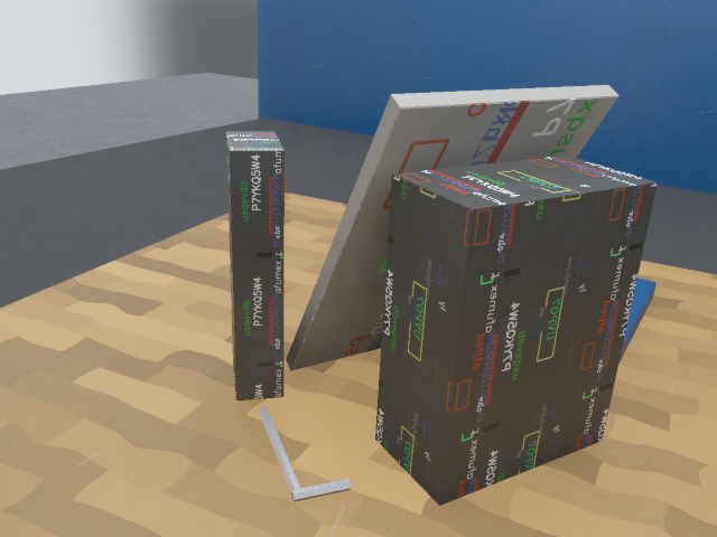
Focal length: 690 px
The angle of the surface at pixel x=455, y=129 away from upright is 30 degrees.
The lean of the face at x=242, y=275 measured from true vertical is 0 degrees.
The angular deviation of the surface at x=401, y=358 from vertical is 0 degrees.
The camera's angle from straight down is 68 degrees.
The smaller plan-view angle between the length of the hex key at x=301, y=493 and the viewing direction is 21 degrees.
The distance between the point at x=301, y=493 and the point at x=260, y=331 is 8 centimeters.
